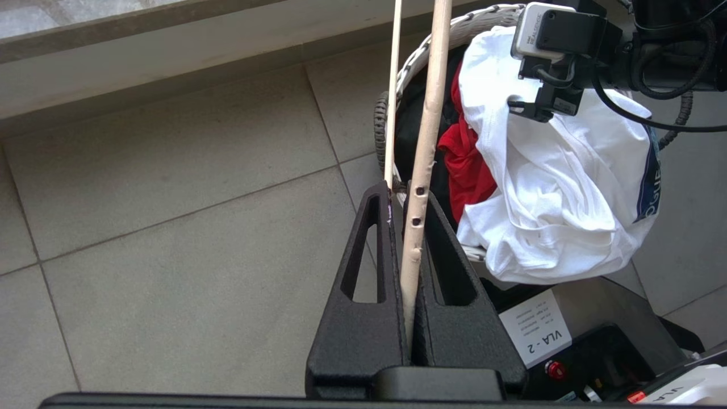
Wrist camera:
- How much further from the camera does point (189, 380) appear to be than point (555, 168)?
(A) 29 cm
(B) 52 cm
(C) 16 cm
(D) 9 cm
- A
